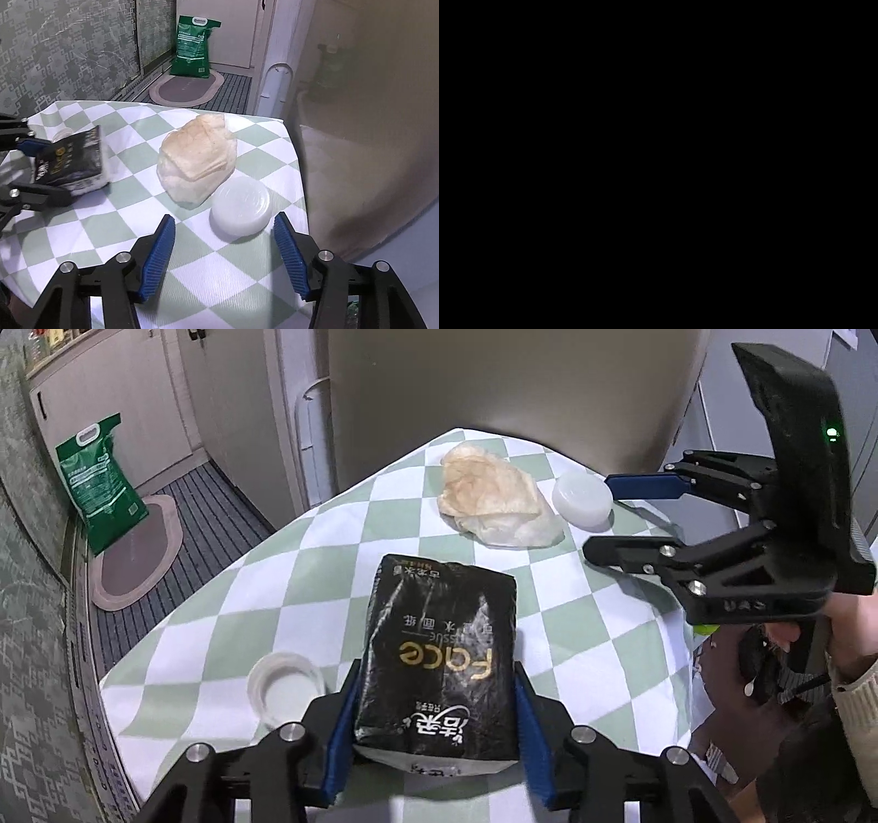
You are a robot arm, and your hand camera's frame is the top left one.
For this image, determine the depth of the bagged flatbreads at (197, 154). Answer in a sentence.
The camera is separated from the bagged flatbreads at (197, 154) by 145mm.
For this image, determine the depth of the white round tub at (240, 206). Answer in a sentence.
The camera is separated from the white round tub at (240, 206) by 125mm.
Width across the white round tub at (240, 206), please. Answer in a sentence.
To grasp the white round tub at (240, 206), the gripper must open about 41mm.
